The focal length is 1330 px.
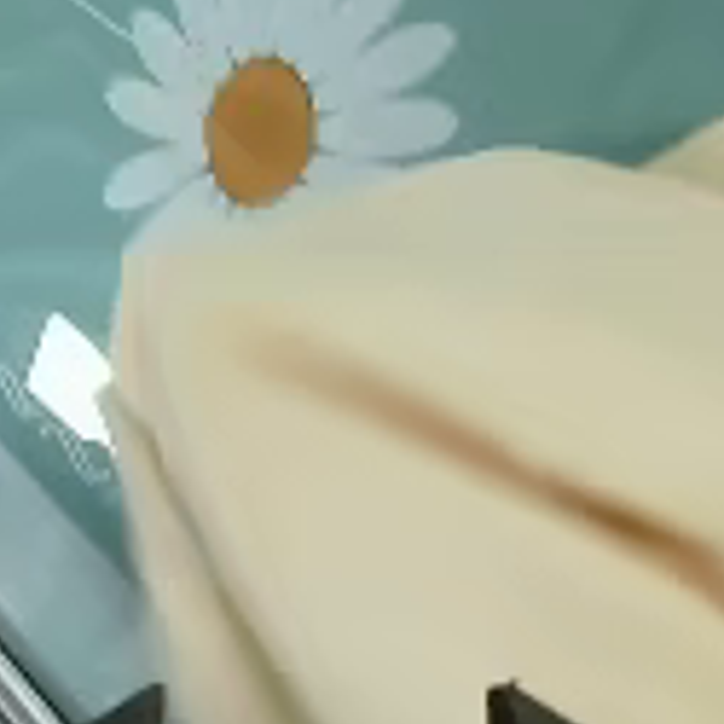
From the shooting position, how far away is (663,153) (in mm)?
300

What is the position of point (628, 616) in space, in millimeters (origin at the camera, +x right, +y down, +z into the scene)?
(59, 57, 295)

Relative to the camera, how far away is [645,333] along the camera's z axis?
295 mm

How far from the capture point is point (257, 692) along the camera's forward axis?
1.133 ft

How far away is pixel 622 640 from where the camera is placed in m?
0.295

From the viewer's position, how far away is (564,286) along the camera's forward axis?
0.302 metres

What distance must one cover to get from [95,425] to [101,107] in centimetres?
9.6

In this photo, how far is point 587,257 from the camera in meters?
0.300

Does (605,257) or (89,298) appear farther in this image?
(89,298)

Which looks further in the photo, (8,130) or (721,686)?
(8,130)

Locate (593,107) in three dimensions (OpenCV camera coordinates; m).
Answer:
(0.051, -0.056, 0.302)

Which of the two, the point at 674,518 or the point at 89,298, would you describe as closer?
the point at 674,518

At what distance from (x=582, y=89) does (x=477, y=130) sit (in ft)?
0.090

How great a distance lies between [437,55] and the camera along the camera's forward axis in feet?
1.066

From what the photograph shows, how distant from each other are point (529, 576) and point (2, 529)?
0.212m

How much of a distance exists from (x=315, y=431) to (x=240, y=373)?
26mm

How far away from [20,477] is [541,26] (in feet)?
0.753

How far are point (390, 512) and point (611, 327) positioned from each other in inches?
2.73

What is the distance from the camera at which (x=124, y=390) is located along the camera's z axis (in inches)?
14.52

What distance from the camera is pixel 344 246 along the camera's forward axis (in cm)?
33.1

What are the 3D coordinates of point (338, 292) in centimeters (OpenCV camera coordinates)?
(-0.6, -1.7, 32.7)
